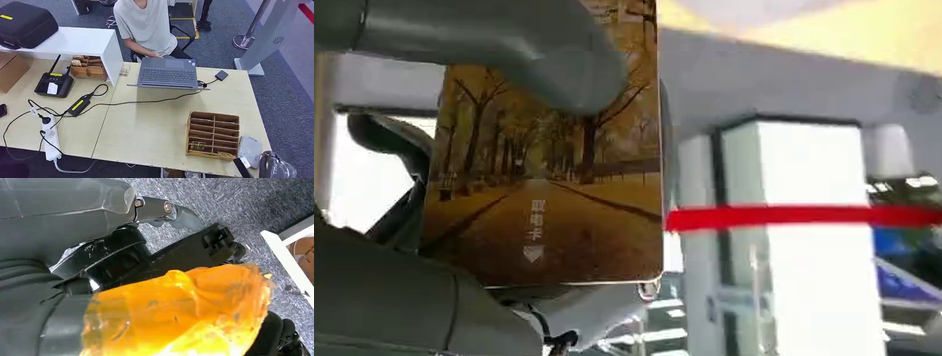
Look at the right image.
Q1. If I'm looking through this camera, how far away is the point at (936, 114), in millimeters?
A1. approx. 1265 mm

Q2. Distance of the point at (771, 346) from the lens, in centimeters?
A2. approx. 322.6 cm

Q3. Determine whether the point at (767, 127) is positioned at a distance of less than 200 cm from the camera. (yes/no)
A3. no

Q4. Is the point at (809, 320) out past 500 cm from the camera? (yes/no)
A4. no

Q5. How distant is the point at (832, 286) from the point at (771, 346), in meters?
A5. approx. 0.609 m

